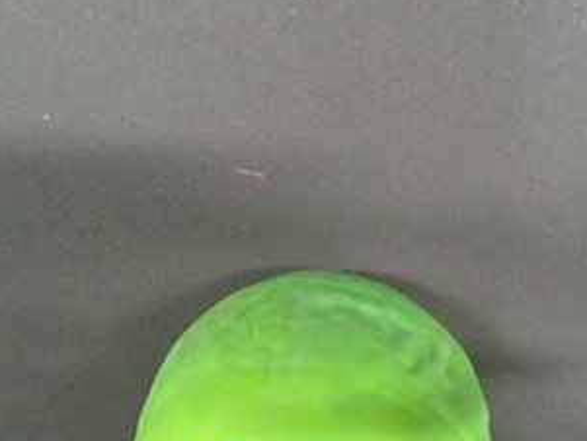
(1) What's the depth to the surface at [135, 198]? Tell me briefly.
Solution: Close to 17.8cm.
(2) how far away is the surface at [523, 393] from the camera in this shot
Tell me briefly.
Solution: The camera is 18.1cm from the surface at [523, 393].
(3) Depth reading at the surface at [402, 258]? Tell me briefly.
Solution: That's 17.6cm.
